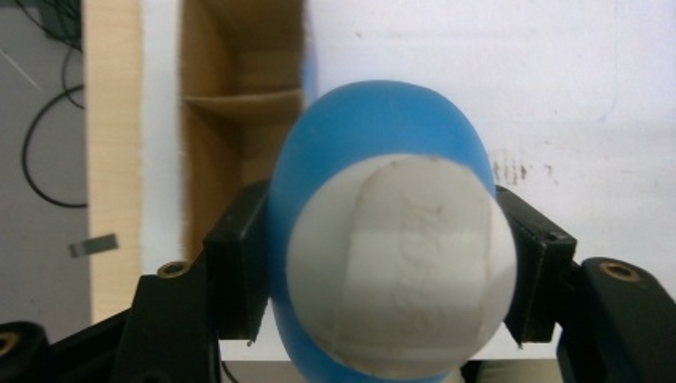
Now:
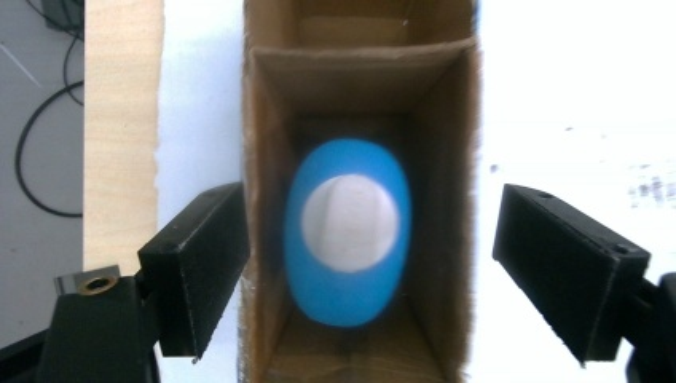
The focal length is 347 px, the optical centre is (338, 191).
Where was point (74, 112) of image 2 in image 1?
[73, 114]
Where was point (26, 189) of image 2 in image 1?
[32, 184]
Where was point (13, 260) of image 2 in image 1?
[23, 247]
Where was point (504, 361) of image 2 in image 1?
hidden
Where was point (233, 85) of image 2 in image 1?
hidden
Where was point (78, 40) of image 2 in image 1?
[75, 50]
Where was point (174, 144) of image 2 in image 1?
[153, 145]
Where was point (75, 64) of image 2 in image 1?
[72, 71]
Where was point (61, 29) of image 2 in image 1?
[58, 39]
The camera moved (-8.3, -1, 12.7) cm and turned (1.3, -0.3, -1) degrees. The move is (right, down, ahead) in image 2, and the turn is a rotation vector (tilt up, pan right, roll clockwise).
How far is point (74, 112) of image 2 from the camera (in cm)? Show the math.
In image 1: (73, 114)
Lens distortion: small
Corrected for the turn = (73, 114) rotated by (-1.3, 0.3, 1) degrees = (78, 118)
Parallax in y = 118 − 112 = 6 px, too small to triangulate
Depth ≈ 101.1 cm
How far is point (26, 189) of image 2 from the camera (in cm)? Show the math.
In image 1: (32, 184)
Lens distortion: small
Corrected for the turn = (32, 184) rotated by (-1.3, 0.3, 1) degrees = (35, 187)
Parallax in x = 35 − 26 = 9 px, too small to triangulate
Depth ≈ 101.4 cm
